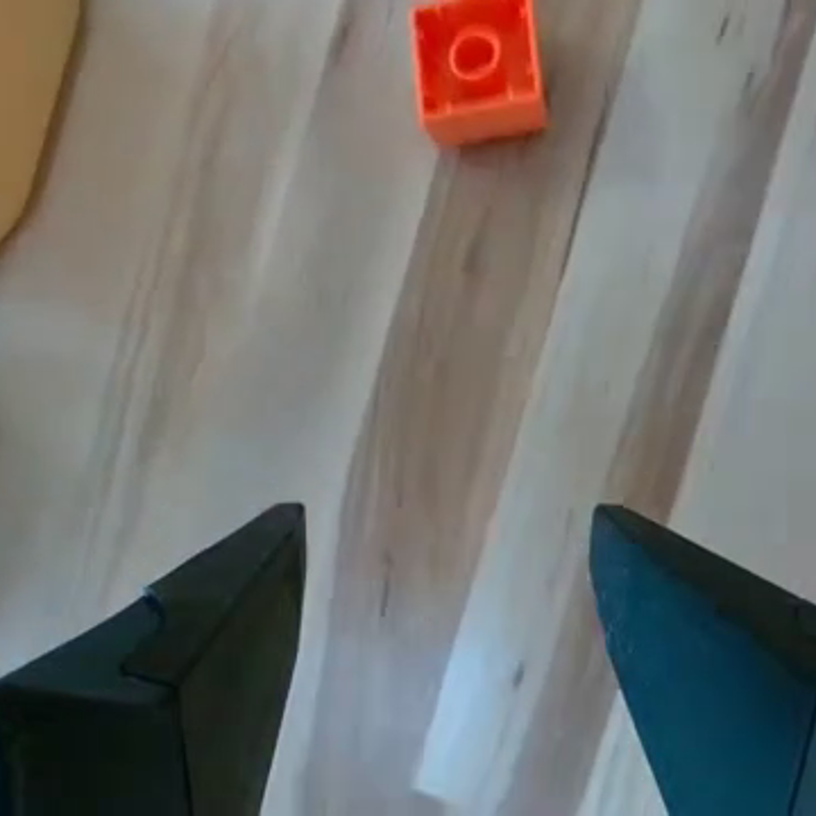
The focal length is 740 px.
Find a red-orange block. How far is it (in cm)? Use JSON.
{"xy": [474, 44], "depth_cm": 19.3}
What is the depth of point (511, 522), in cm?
20.2
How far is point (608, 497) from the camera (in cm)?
19.5
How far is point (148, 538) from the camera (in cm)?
23.3
